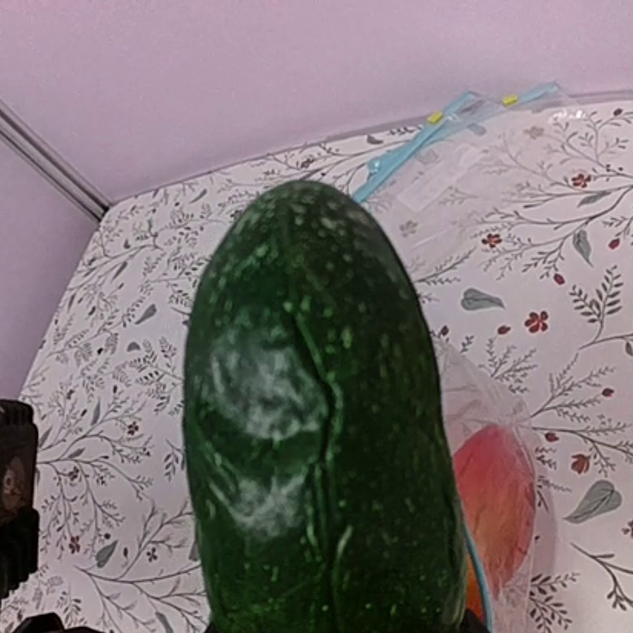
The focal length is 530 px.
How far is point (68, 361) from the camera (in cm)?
57.0
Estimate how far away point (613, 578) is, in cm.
23.8
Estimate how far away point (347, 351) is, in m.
0.058
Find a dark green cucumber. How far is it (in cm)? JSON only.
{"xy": [324, 498], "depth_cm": 5.7}
